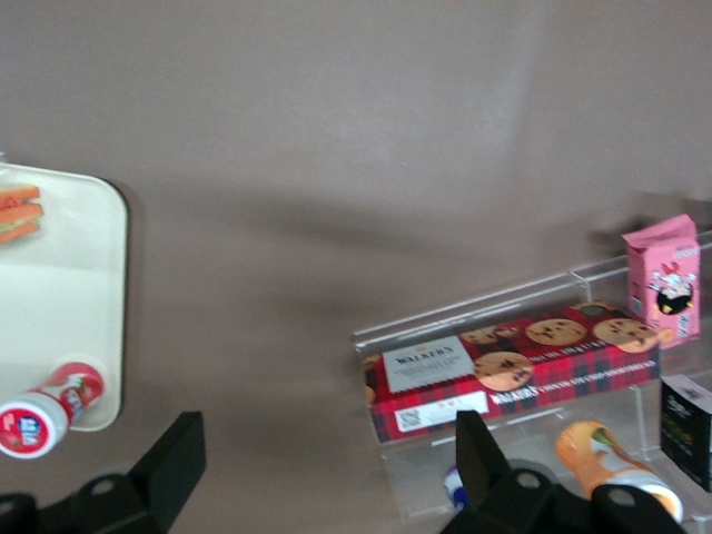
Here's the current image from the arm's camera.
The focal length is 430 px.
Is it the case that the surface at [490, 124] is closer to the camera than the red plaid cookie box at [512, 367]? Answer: No.
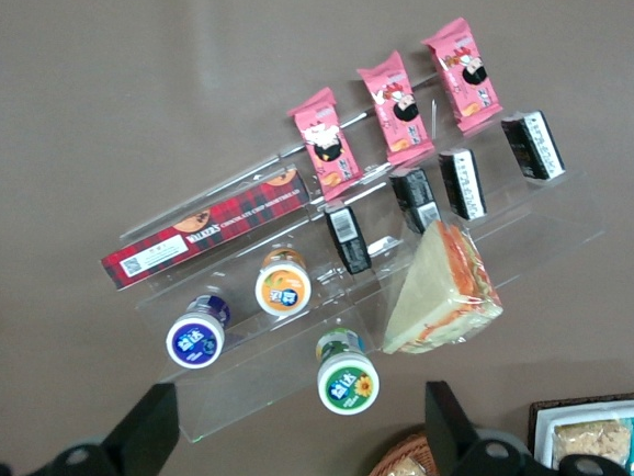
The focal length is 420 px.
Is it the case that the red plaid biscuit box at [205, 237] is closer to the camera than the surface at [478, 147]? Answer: Yes.
